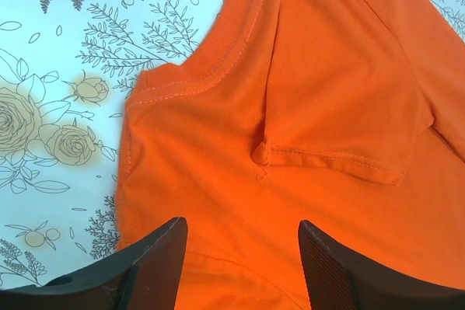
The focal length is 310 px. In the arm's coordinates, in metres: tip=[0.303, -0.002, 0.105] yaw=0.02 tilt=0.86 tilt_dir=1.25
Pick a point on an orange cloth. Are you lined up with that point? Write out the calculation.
Orange cloth: pixel (343, 116)
Going straight down, the gripper lands at: (201, 205)
Error right in the picture ≈ 0.118 m
Error up in the picture ≈ 0.071 m
Picture right, in the arm's axes = (cos(yaw), sin(yaw)) = (cos(0.02), sin(0.02)) = (1.000, 0.020)
Picture up, in the arm's axes = (-sin(yaw), cos(yaw)) = (-0.020, 1.000)
Move = error right × picture right + error up × picture up = 0.118 × (1.000, 0.020) + 0.071 × (-0.020, 1.000) = (0.117, 0.073) m
Target = tip + move = (0.303, -0.002) + (0.117, 0.073) = (0.420, 0.071) m
Length of the move = √(0.117² + 0.073²) = 0.138 m
Lined up (within 0.02 m)? 0.138 ≥ 0.02, so no
